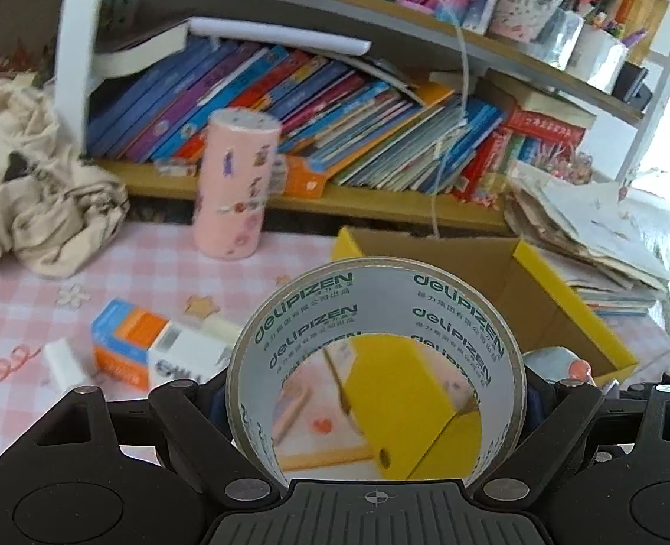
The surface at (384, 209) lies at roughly 66.9 centimetres from the camera.
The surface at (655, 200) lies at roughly 123.8 centimetres from the camera.
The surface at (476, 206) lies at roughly 78.2 centimetres from the camera.
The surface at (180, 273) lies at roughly 48.3 centimetres from the camera.
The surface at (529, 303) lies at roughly 48.8 centimetres from the camera.
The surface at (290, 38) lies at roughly 45.1 centimetres from the camera.
